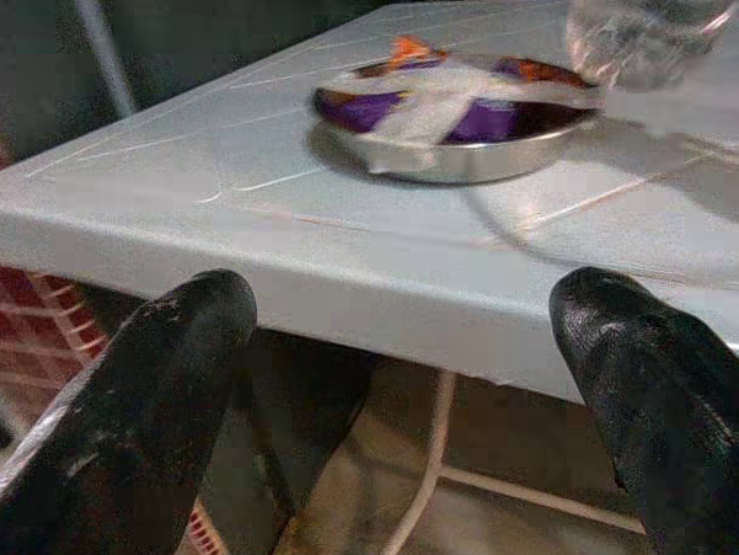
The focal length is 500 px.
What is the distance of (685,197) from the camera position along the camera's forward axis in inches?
9.15

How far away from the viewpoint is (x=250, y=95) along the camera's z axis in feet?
1.476

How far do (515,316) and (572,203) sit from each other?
8.4 cm

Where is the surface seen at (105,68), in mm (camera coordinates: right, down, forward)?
(-221, -175, 420)

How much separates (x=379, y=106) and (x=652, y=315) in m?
0.235

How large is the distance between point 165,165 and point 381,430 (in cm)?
78.5

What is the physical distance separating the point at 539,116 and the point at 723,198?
3.70 inches

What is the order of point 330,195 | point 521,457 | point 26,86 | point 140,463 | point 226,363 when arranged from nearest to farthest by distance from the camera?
point 140,463 → point 226,363 → point 330,195 → point 26,86 → point 521,457

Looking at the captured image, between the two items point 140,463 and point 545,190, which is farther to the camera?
point 545,190

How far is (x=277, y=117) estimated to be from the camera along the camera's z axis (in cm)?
39.2

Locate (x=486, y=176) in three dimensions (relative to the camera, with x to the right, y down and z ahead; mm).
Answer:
(60, -52, 258)

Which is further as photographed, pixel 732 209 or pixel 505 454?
pixel 505 454

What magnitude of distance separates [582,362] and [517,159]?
0.186m

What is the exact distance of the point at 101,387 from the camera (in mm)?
63

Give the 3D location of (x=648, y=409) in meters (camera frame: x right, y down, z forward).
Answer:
(0.039, 0.018, 0.070)

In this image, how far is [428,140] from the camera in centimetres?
24.4

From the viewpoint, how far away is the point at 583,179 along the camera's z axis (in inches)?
10.15

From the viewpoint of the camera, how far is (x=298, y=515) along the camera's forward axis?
881 mm

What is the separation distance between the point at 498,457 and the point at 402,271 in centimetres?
76.2

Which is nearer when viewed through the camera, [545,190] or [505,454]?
[545,190]

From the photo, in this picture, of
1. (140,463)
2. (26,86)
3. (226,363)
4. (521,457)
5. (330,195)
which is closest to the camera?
(140,463)

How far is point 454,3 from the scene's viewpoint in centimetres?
80.9

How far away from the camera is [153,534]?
66 millimetres
